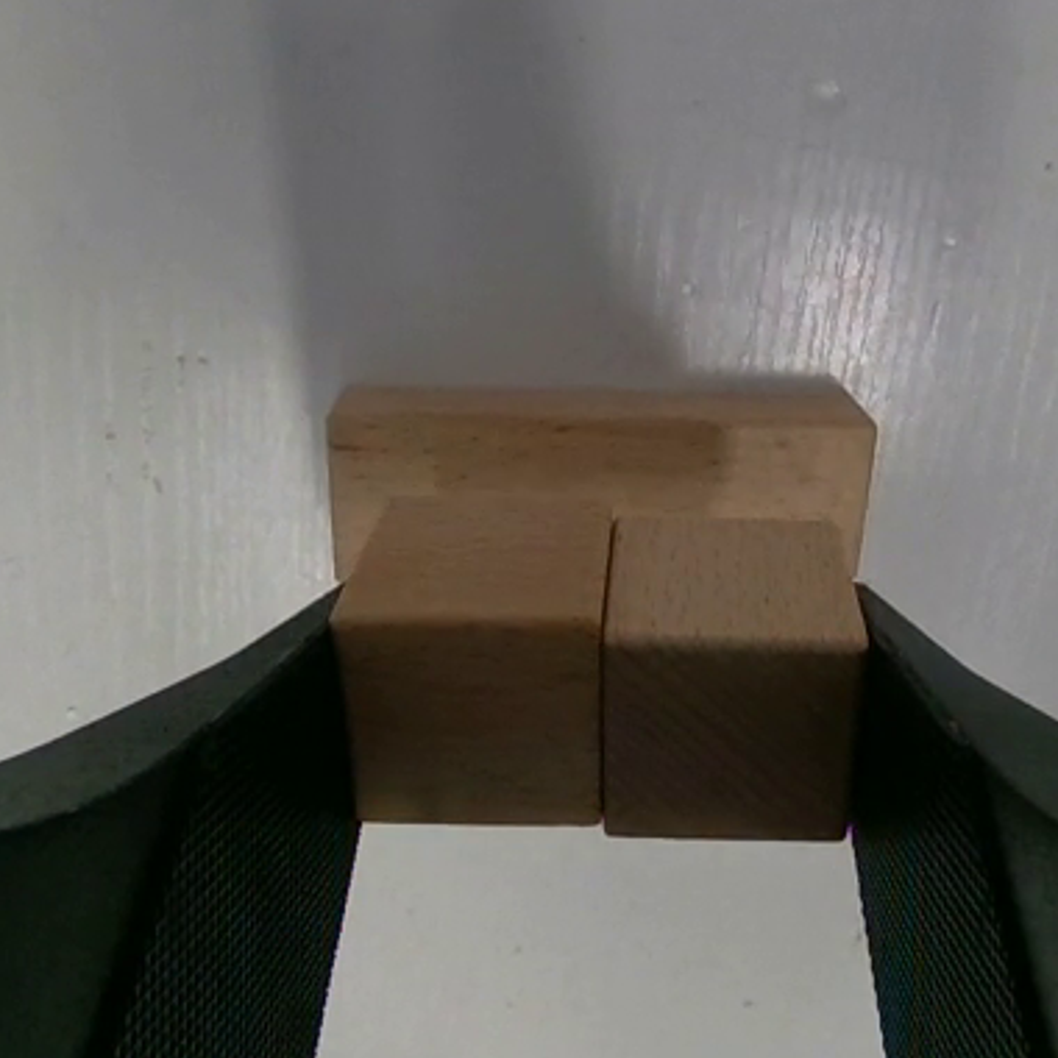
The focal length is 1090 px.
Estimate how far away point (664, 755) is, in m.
0.127
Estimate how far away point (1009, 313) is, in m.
0.189
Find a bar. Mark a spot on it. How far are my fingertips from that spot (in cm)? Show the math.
Where the fingertips would meet: at (609, 602), depth ≈ 14.9 cm
Bar: at (599, 460), depth ≈ 17.6 cm
Ahead = object depth - fingertip depth = 17.6 - 14.9 = 2.7 cm
Right of the fingertips ≈ -0.3 cm
Down from the fingertips ≈ -2.0 cm
Total distance = √(ahead² + right² + down²) = √(2.7² + (-0.3)² + (-2.0)²) = 3.4 cm
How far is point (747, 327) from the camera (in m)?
0.185
